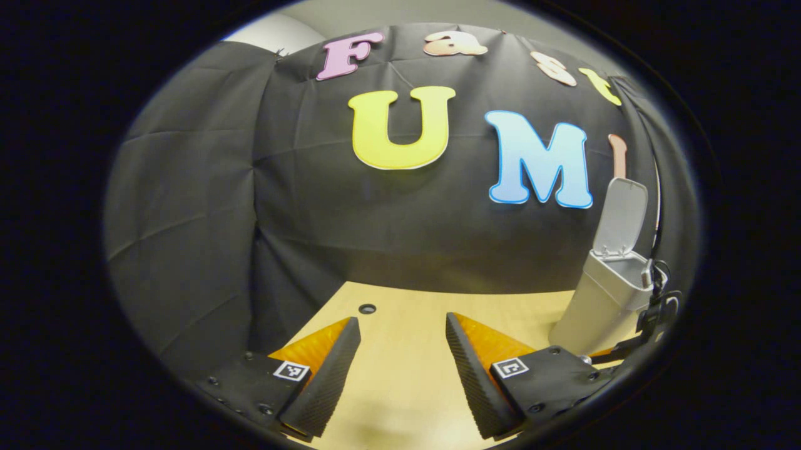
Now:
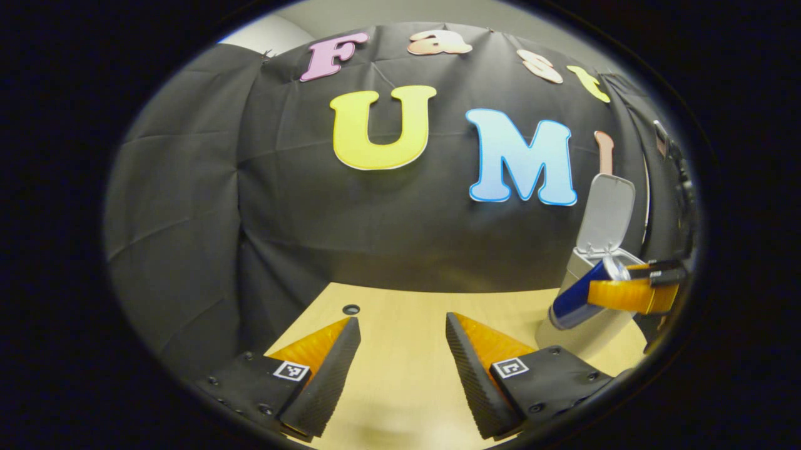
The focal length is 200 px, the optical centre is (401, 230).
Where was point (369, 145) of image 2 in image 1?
[389, 145]
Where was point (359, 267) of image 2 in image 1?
[377, 267]
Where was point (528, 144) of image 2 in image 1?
[546, 146]
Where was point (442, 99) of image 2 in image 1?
[461, 100]
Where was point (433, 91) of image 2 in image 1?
[452, 92]
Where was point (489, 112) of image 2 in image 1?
[508, 114]
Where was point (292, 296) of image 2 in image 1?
[307, 295]
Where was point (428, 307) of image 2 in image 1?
[444, 308]
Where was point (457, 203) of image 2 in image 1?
[476, 204]
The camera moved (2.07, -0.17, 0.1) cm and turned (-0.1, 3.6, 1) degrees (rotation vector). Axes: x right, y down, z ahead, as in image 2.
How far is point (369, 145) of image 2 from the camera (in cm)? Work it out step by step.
In image 1: (389, 145)
Lens distortion: too large to triangulate
Estimated depth ≈ 54.6 cm
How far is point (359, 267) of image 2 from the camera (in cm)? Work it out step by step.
In image 1: (377, 267)
Lens distortion: small
With the camera's turn undone = (377, 267) rotated by (0.1, -3.6, -1) degrees = (365, 268)
Shift in x = 365 - 359 = 6 px, too small to triangulate
Estimated depth ≈ 67.3 cm
